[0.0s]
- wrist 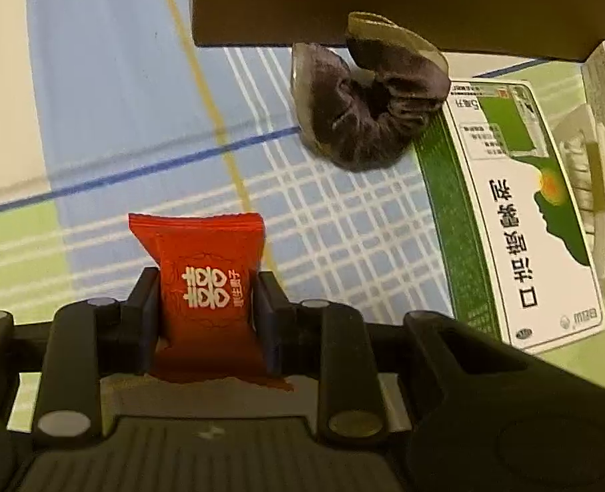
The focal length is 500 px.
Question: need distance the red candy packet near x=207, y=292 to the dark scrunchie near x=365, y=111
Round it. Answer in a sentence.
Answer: I'd say 9 centimeters.

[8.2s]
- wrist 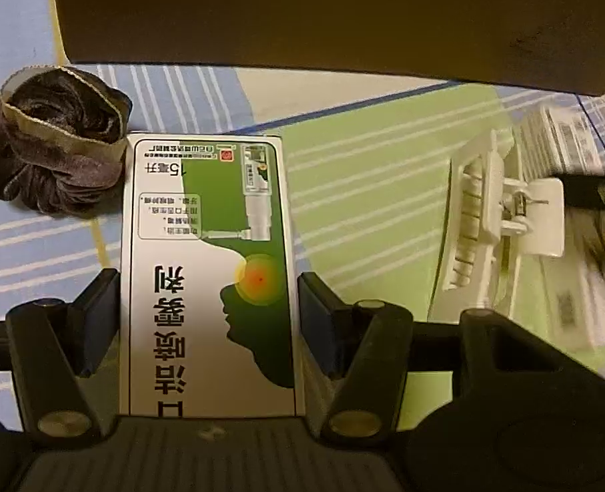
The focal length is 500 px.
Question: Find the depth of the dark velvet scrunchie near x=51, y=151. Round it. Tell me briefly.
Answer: Around 13 centimeters.

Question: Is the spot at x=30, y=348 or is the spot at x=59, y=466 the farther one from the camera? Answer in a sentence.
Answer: The spot at x=30, y=348 is the farther one.

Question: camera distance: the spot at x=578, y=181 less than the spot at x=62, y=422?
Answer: Nope.

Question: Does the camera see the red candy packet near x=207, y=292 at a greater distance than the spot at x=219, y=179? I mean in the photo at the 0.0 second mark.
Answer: Nope.

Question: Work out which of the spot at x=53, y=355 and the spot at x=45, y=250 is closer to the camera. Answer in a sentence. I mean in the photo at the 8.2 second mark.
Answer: That's the spot at x=53, y=355.

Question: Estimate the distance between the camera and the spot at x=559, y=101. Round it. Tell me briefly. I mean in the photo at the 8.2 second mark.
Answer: 28 centimeters.

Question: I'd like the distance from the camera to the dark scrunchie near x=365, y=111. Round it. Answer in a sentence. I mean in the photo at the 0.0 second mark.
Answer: It's 18 centimeters away.

